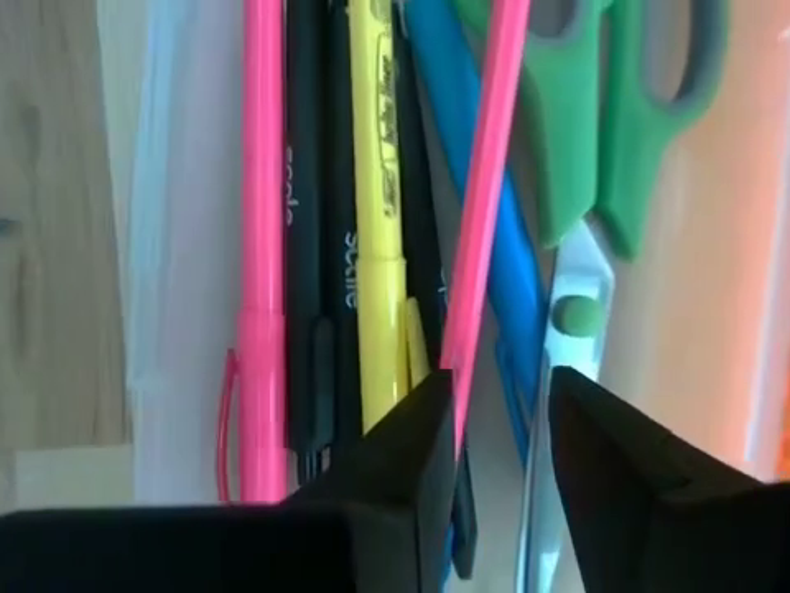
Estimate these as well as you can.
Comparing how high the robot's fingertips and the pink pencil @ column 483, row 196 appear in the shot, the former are lower.
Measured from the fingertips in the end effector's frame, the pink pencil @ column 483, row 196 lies 0.3 cm to the left, 3.5 cm up and 2.1 cm forward.
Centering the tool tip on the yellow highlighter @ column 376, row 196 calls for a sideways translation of 2.7 cm to the left.
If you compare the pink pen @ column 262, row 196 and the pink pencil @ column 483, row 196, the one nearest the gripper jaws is the pink pencil.
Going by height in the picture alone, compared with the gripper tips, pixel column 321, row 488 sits lower.
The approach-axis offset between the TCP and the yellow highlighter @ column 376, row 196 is 2.4 cm.
